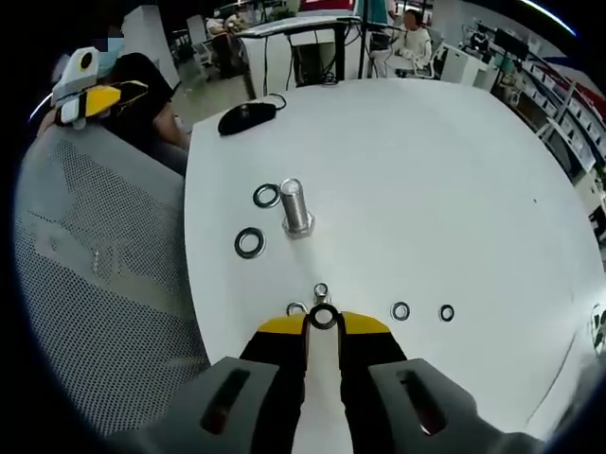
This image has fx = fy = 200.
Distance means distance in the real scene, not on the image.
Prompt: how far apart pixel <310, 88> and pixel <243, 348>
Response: 50.0cm

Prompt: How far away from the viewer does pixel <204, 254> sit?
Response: 20.5cm

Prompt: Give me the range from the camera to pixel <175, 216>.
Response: 24.7cm

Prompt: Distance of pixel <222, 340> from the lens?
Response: 16.0cm

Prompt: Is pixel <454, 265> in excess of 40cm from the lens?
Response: No

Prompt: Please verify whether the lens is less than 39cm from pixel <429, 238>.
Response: Yes

